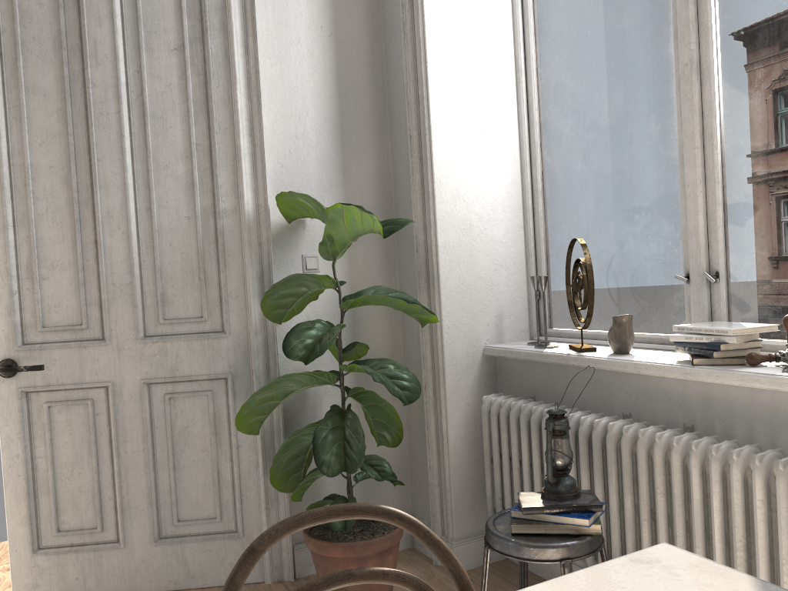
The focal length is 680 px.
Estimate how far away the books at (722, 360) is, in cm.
210.3
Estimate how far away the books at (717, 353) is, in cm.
209.5
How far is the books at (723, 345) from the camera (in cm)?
209.1
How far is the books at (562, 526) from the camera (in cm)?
197.5
